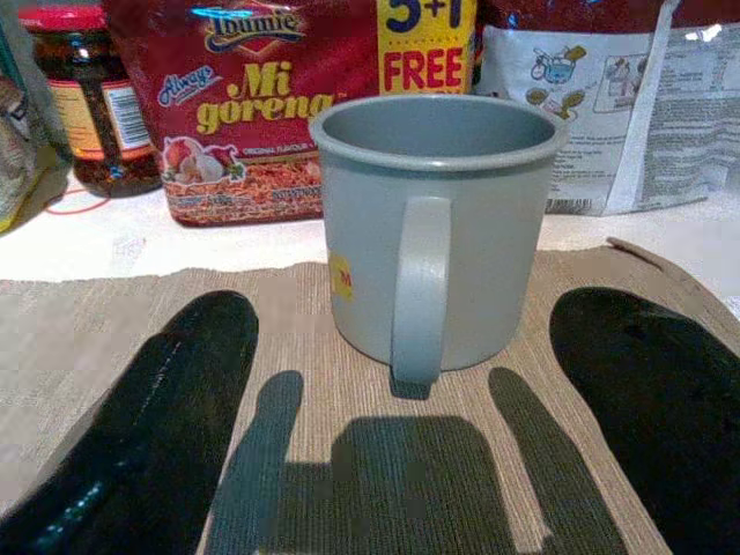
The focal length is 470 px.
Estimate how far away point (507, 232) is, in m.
0.14
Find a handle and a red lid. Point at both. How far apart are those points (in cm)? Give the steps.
Handle: at (422, 280), depth ≈ 11.3 cm
Red lid: at (90, 22), depth ≈ 25.4 cm
Offset in the image plane ≈ 21.6 cm
Depth offset = 25.4 - 11.3 = 14.1 cm
Total distance = sqrt(offset in the image plane^2 + depth offset^2) = sqrt(21.6^2 + 14.1^2) = 25.8 cm
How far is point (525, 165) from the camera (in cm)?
12.8
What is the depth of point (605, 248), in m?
0.23
